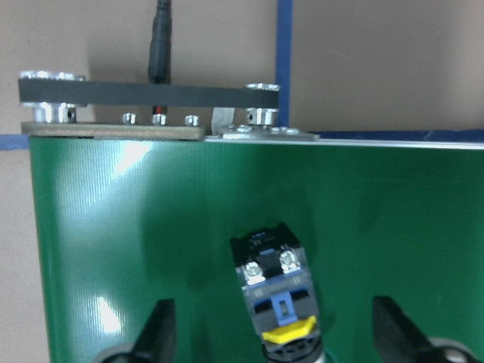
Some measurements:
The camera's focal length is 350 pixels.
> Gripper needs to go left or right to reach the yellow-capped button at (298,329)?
Right
